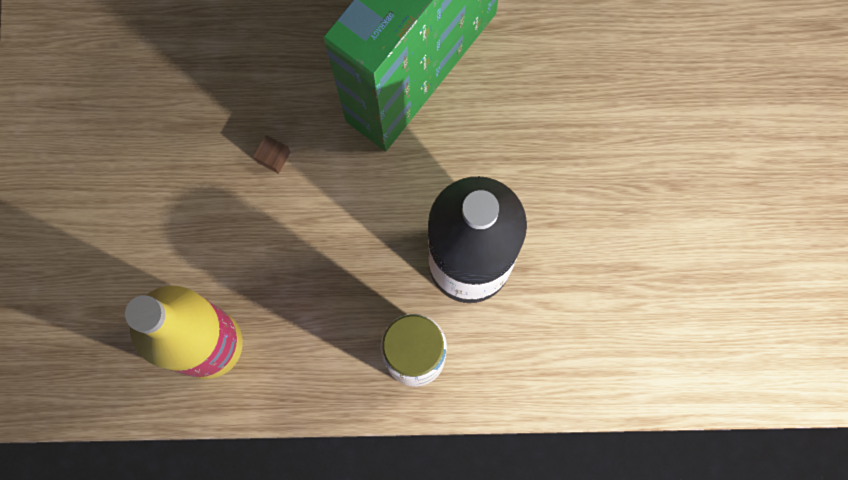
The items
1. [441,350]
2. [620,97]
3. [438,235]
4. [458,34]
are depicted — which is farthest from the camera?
[620,97]

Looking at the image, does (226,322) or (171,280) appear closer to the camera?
(226,322)

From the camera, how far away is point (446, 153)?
137.7cm

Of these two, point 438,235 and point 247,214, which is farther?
point 247,214

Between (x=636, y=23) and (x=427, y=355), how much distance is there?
1.526 ft

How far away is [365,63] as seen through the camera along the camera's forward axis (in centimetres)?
109.3

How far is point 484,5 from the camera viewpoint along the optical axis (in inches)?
51.66

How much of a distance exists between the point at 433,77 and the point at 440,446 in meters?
0.786

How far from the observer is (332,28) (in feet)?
3.604

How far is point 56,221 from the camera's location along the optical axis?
1.368 metres

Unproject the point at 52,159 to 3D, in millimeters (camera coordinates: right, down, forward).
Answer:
(-403, -87, 1379)

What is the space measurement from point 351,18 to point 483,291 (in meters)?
0.315

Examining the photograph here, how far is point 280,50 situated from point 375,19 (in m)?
0.320

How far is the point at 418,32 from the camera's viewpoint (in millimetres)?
1132

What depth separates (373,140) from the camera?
136.7cm

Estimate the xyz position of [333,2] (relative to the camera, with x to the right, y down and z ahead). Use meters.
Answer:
(-0.100, -0.263, 1.406)

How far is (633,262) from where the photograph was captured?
1357 mm

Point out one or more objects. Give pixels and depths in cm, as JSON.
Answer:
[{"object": "jar", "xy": [413, 349], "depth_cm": 119.4}]
